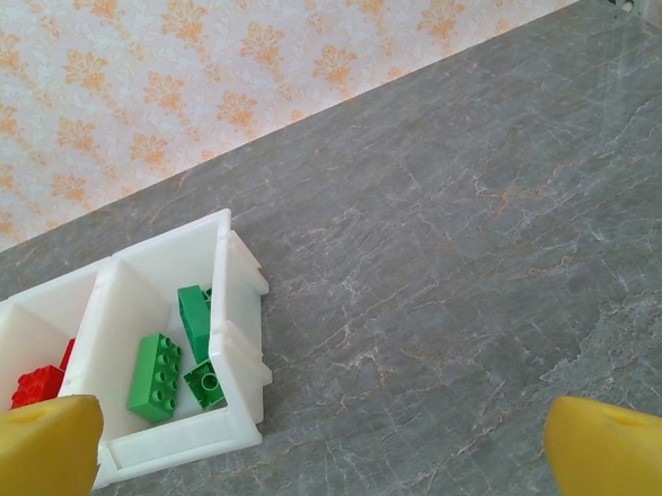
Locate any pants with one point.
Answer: No pants in view, so I can't say.
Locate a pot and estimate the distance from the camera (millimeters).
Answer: This photo doesn't show any pot.
What's the depth to the containers located at (235, 324)? Give it in millimeters. Roughly is fine. Use a full sentence.
Answer: The camera is separated from the containers located at (235, 324) by 310 mm.
